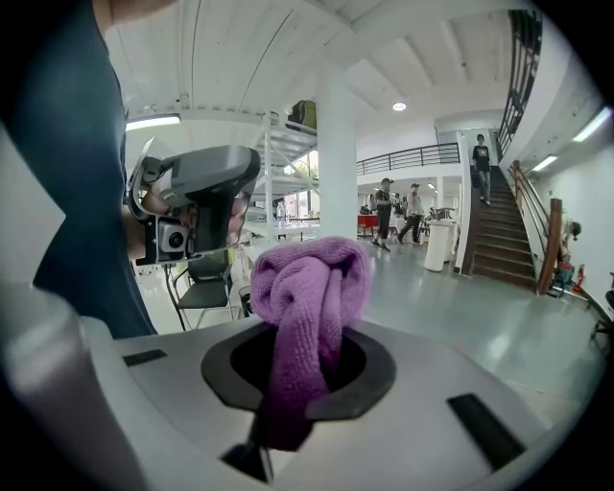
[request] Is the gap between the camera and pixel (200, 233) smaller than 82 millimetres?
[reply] no
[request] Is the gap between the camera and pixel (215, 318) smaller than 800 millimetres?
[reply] no
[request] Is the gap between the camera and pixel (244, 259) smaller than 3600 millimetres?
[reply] yes
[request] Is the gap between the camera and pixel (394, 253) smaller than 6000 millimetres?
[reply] yes
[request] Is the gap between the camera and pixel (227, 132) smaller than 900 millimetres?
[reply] no
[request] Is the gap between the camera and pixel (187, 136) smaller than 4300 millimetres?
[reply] yes
